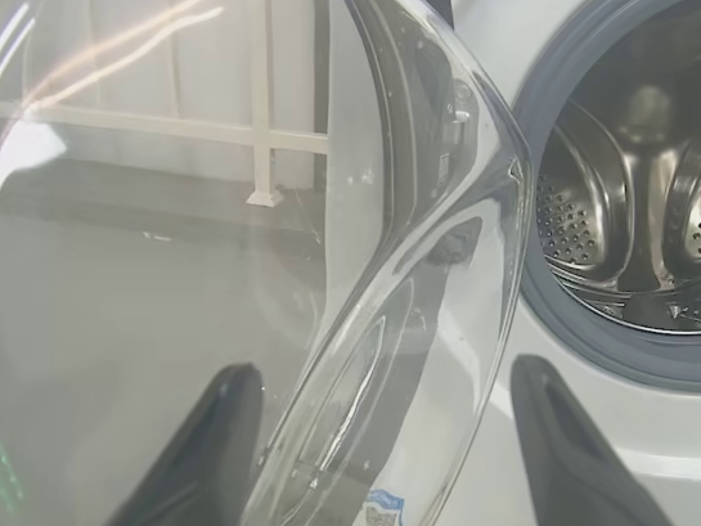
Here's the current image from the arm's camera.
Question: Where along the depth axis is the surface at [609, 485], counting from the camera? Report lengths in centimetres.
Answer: 7.2

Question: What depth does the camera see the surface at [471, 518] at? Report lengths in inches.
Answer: 23.0

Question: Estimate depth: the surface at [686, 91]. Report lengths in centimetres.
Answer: 73.4

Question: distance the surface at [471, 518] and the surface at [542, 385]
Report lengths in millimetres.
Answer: 552

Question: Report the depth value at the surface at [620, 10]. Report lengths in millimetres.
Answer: 411

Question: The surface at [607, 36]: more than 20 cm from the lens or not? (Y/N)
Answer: Y.

